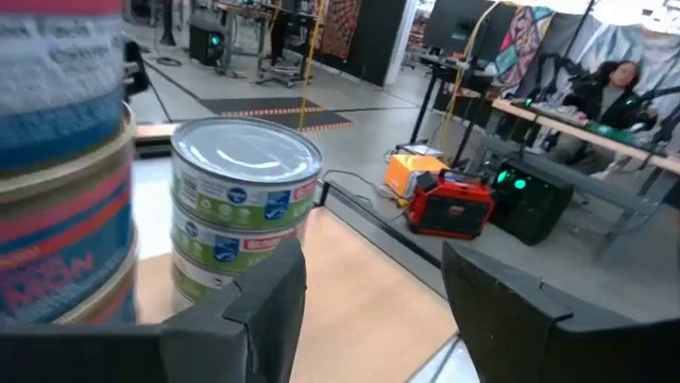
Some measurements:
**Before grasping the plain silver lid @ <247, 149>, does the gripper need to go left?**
Yes.

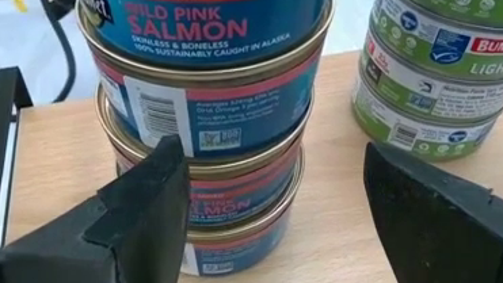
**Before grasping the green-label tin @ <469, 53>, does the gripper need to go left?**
No.

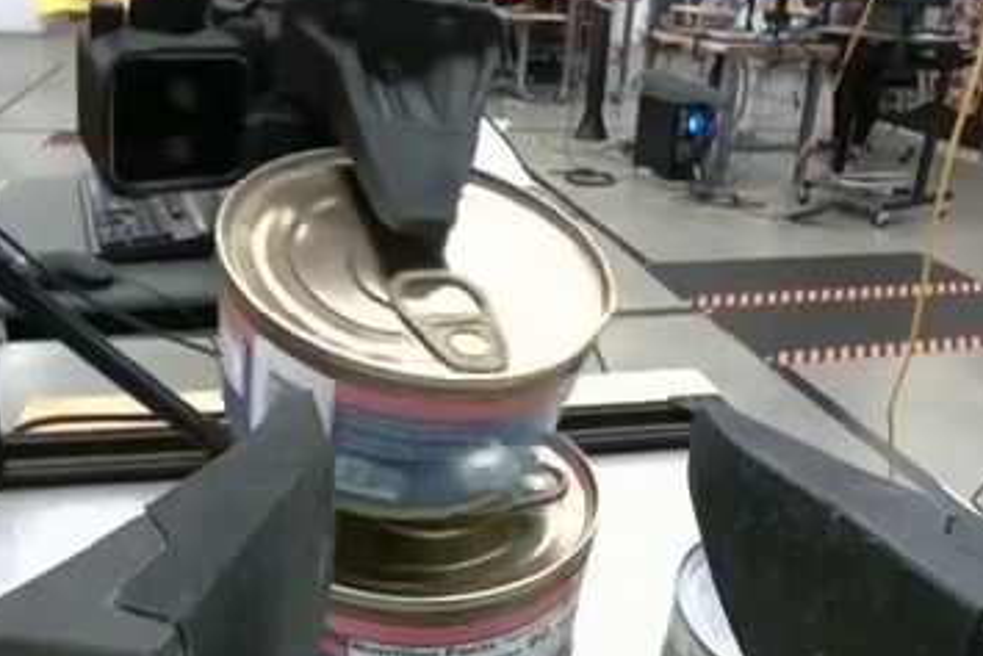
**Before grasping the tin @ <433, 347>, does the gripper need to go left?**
Yes.

